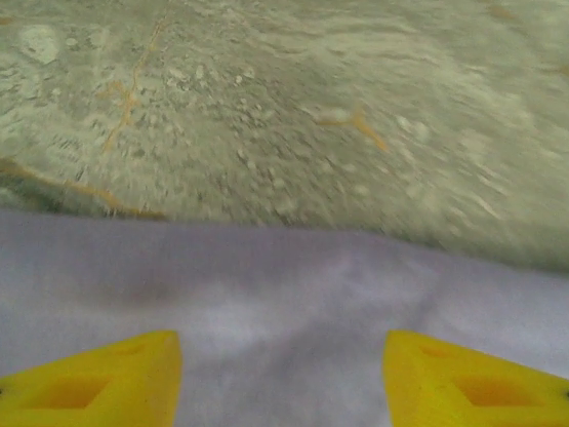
Input: Find the depth of the spot at (x=329, y=85).
Output: ~4.4 in
Input: Check whether the distance from the camera to the spot at (x=187, y=283) is below 3 in. True or false?
Output: False
Input: Could you estimate how far the spot at (x=160, y=121) is from the camera?
Output: ~4.5 in
Input: Camera distance of the spot at (x=441, y=120)?
Output: ~4.5 in
Input: Tell me the distance from the viewpoint to the spot at (x=360, y=131).
Output: ~4.5 in
Input: What's the camera's distance to the spot at (x=217, y=321)?
Output: ~4.8 in
Input: how far away is the spot at (x=491, y=266) from the camera in this shot
Output: ~4.9 in
Input: Can you estimate how far the spot at (x=160, y=121) is from the spot at (x=491, y=266)?
Output: ~4.3 in
